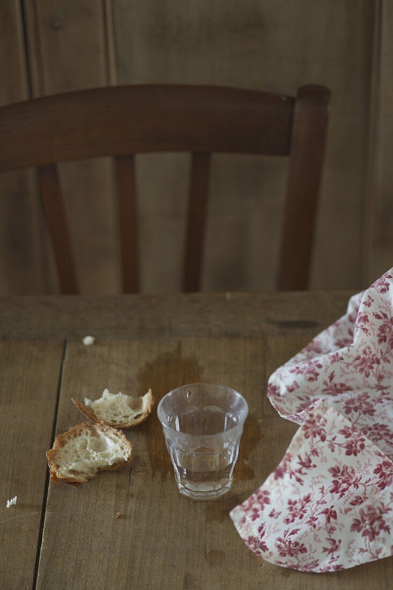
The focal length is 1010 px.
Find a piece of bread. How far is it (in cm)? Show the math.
Position in the image: (87, 452)
Edge pixels: (48, 464), (127, 441)
Size in pixels = sqrt((127 - 48)^2 + (464 - 441)^2) = 82 px
Real size: about 7.4 cm
Depth = focal length * real size / size in pixels = 1010 * 7.4 / 82 = 91.1 cm
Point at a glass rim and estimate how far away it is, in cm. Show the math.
Position in the image: (201, 435)
Edge pixels: (157, 411), (247, 409)
Size in pixels = sqrt((247 - 157)^2 + (411 - 409)^2) = 90 px
Real size: about 7.9 cm
Depth = focal length * real size / size in pixels = 1010 * 7.9 / 90 = 88.7 cm
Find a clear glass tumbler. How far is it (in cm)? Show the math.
Position in the image: (203, 436)
Edge pixels: (201, 383), (204, 499)
Size in pixels = sqrt((204 - 201)^2 + (499 - 383)^2) = 116 px
Real size: about 10.0 cm
Depth = focal length * real size / size in pixels = 1010 * 10.0 / 116 = 87.1 cm
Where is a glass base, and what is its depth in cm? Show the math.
Position in the image: (204, 490)
Edge pixels: (179, 491), (230, 488)
Size in pixels = sqrt((230 - 179)^2 + (491 - 488)^2) = 51 px
Real size: about 4.4 cm
Depth = focal length * real size / size in pixels = 1010 * 4.4 / 51 = 87.1 cm
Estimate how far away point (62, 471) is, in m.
0.882
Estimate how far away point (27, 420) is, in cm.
95.6
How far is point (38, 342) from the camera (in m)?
1.066
